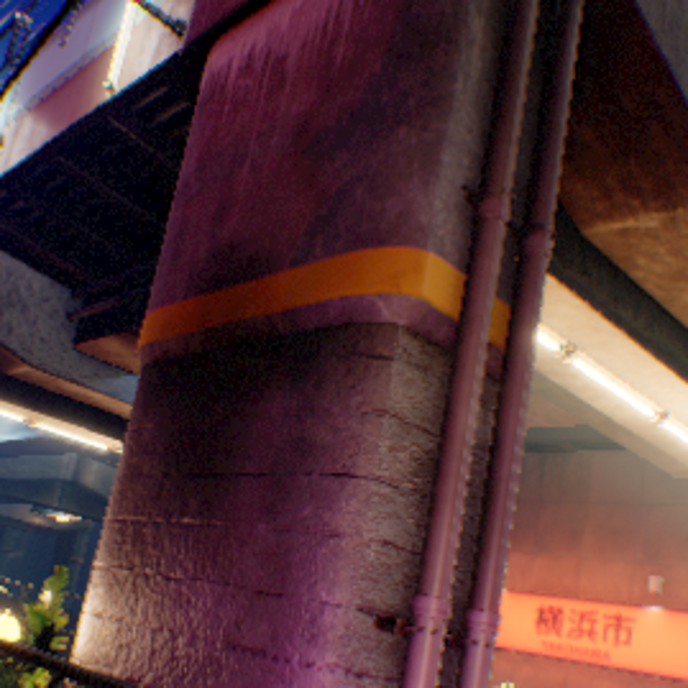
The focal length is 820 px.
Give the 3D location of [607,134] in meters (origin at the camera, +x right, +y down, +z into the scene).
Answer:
(2.23, -1.75, 7.73)

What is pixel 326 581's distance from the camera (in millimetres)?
4826

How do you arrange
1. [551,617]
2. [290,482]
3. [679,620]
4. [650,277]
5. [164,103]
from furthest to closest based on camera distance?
[551,617] > [679,620] > [164,103] > [650,277] > [290,482]

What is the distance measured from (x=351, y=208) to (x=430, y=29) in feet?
4.44

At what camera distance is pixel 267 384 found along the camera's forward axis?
5.84m

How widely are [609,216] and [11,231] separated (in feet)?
40.5

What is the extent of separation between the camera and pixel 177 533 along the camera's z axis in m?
5.93

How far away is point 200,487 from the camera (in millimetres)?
5940

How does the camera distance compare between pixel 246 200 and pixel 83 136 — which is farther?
pixel 83 136

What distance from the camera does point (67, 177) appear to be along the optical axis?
1468cm

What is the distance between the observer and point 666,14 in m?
7.14

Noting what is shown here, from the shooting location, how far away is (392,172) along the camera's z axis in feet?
18.8

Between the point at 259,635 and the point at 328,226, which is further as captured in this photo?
the point at 328,226

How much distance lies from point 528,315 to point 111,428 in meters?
16.1

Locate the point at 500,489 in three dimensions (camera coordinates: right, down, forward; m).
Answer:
(0.99, 0.98, 5.39)

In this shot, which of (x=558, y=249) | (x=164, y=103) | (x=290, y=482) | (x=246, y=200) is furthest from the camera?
(x=164, y=103)

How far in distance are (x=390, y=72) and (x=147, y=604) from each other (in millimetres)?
4231

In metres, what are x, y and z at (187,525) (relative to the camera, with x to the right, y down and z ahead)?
(-1.17, 1.36, 5.88)

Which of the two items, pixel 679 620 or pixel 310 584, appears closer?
pixel 310 584

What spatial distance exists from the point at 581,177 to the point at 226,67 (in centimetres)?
346

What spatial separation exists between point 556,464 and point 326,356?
64.5 ft

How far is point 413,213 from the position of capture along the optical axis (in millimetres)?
5562

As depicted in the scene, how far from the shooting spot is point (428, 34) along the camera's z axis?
6068 mm
